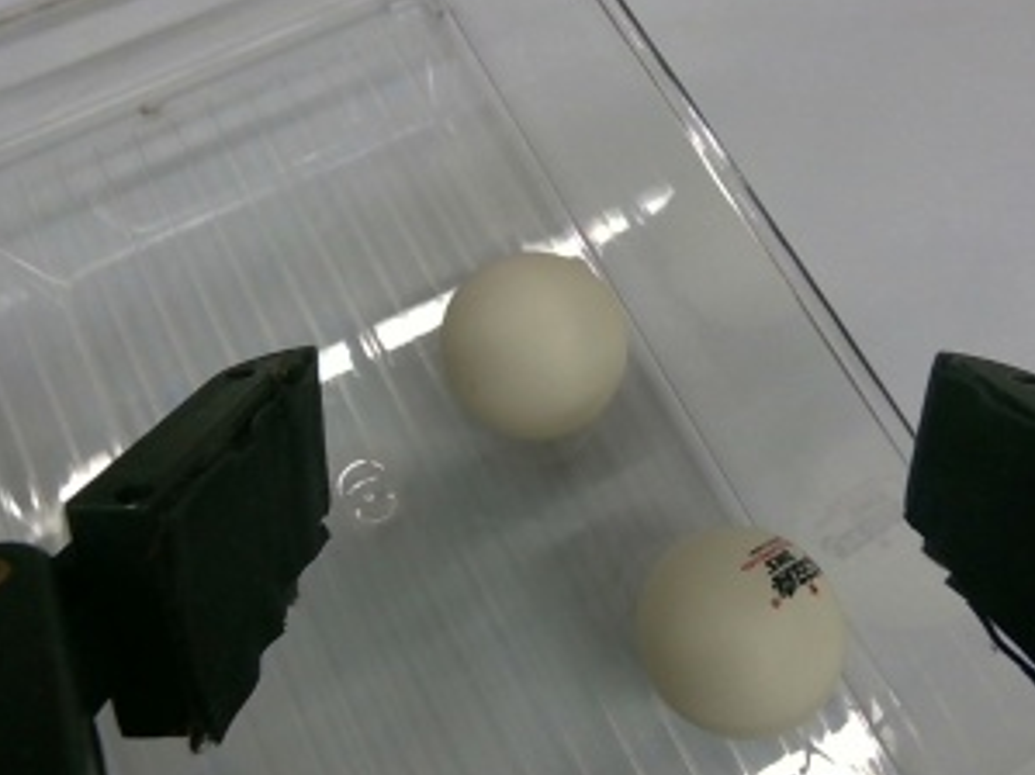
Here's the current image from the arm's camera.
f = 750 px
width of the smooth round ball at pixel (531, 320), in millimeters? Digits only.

39

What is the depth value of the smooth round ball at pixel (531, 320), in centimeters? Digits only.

15.6

